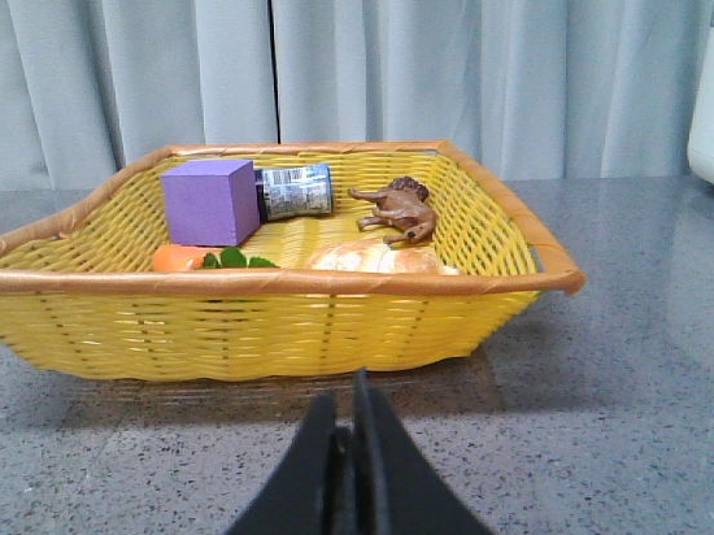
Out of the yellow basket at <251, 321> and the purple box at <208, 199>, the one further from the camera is the purple box.
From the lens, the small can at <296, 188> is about 574 mm away.
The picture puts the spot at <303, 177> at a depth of 578 mm.
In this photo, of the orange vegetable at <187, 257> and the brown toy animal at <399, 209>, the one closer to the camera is the orange vegetable.
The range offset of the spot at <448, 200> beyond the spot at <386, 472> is 442 mm.
